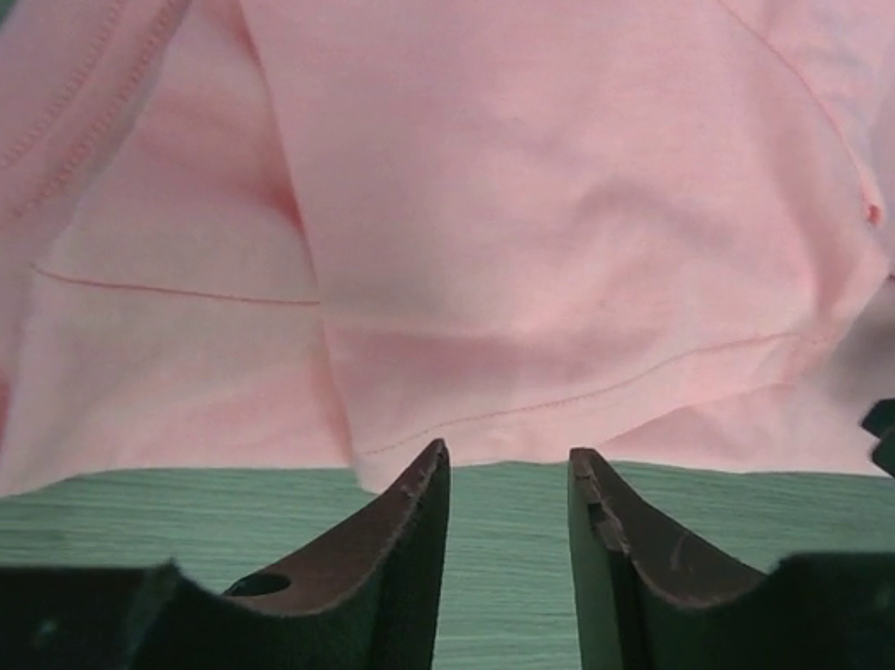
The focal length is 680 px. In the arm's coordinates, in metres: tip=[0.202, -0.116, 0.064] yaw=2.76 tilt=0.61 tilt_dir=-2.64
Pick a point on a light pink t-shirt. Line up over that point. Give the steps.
Light pink t-shirt: pixel (318, 213)
Spot straight below the gripper: (457, 393)
Gap right in the image ≈ -0.028 m
Gap up in the image ≈ 0.047 m
Image right, in the arm's axes = (cos(yaw), sin(yaw)) = (cos(2.76), sin(2.76)) = (-0.928, 0.372)
Image up, in the arm's axes = (-sin(yaw), cos(yaw)) = (-0.372, -0.928)
Move = gap right · image right + gap up · image up = -0.028 · (-0.928, 0.372) + 0.047 · (-0.372, -0.928) = (0.009, -0.054) m
Target = tip + move = (0.202, -0.116) + (0.009, -0.054) = (0.211, -0.170) m
Length of the move = √(0.009² + (-0.054)²) = 0.055 m
Lined up before the move (within 0.02 m)? 0.055 ≥ 0.02, so no
